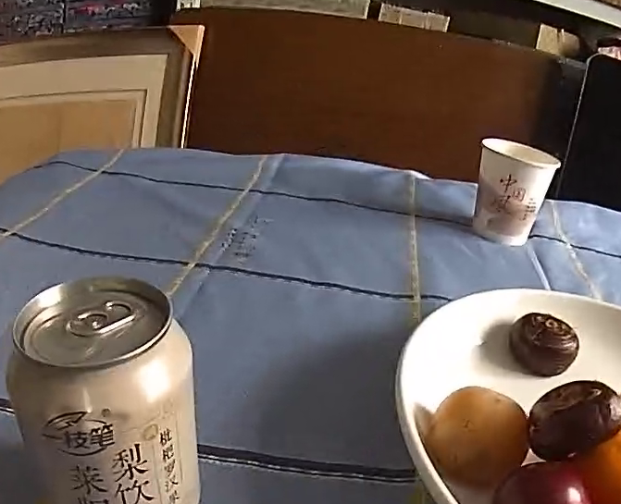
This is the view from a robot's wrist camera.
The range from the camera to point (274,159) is 62 centimetres.
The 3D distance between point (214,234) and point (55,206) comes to 15 centimetres.
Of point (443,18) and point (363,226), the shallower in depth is point (363,226).
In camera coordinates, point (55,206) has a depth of 47 centimetres.
